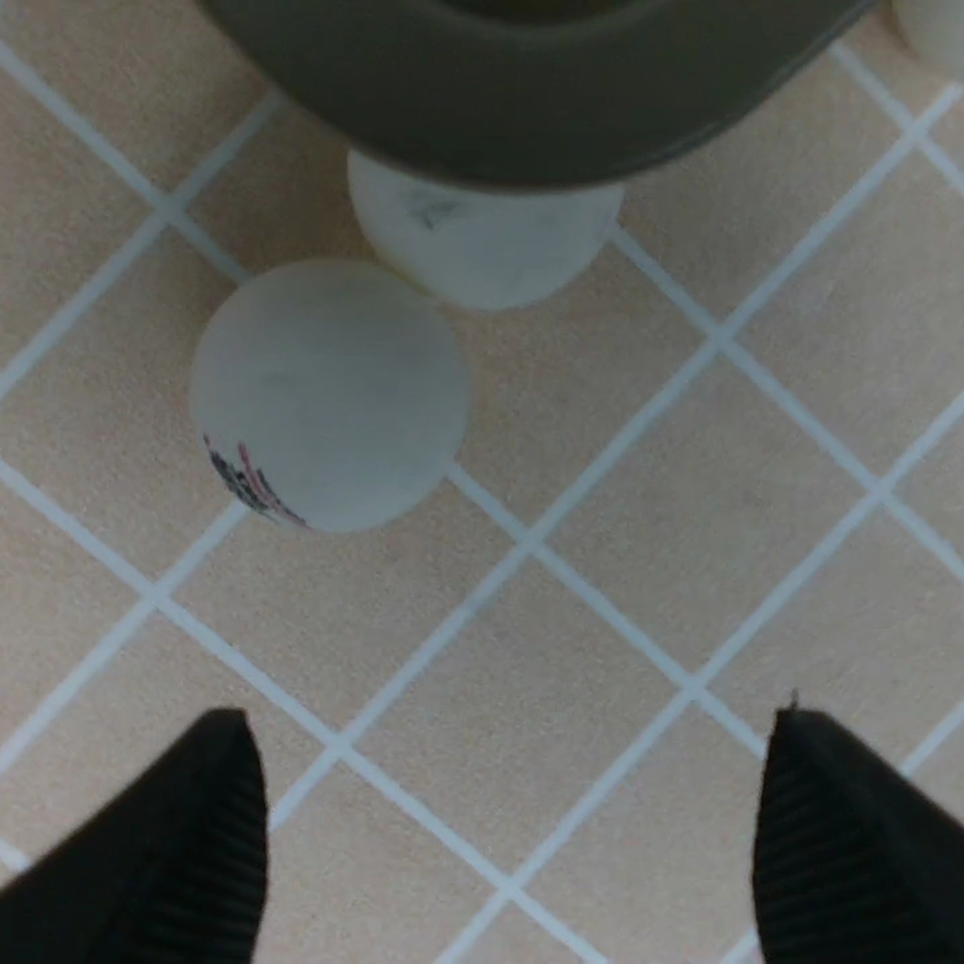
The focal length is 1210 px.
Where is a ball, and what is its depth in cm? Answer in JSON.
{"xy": [331, 383], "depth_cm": 15.8}
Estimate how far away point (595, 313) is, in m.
0.200
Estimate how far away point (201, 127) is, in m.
0.189
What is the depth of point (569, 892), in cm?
21.1
